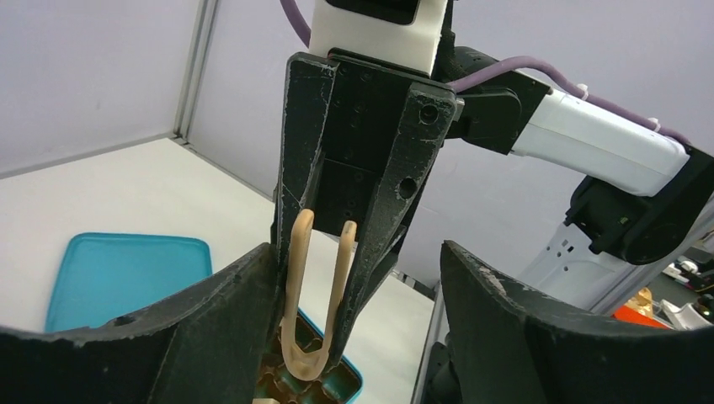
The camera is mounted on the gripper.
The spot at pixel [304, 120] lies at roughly 15.8 centimetres from the camera.
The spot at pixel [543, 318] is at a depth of 7.1 centimetres.
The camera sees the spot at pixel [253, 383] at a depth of 11.2 centimetres.
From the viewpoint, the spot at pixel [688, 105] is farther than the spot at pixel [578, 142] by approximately 28.1 centimetres.
